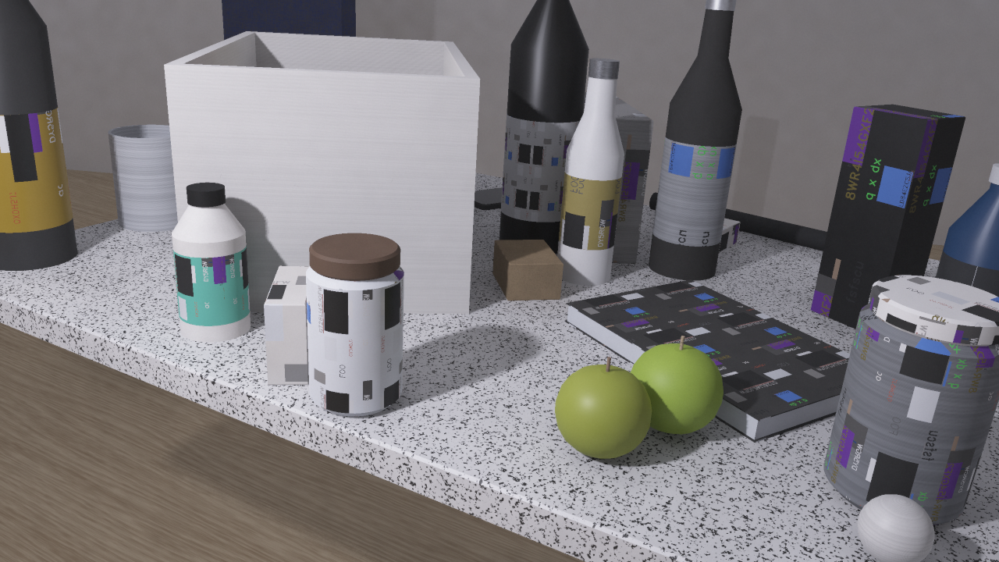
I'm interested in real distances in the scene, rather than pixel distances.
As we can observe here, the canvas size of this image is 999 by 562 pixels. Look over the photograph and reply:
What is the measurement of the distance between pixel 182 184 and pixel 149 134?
0.337m

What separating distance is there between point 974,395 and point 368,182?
48.7 cm

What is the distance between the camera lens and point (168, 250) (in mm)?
883

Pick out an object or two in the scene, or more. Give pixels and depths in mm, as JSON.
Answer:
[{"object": "bottle", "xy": [211, 268], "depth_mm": 657}, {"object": "ball", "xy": [895, 529], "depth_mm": 444}]

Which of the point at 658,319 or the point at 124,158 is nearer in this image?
the point at 658,319

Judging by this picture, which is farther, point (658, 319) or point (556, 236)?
point (556, 236)

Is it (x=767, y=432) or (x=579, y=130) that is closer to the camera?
(x=767, y=432)

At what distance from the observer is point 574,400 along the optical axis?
1.729 ft

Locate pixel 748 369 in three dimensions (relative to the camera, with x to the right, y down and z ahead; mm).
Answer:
(200, 71, 647)

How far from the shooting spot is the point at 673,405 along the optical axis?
0.552m

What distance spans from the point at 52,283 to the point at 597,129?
55.5 centimetres

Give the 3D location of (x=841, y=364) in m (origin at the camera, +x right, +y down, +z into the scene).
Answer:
(0.284, 0.070, 0.666)

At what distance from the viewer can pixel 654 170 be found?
365.4 cm

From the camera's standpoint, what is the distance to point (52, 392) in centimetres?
197.8

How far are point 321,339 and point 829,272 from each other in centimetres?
51.7

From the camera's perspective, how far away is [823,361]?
0.671 metres

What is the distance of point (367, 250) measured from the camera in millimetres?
556

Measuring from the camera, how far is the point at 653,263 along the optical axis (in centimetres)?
91.1
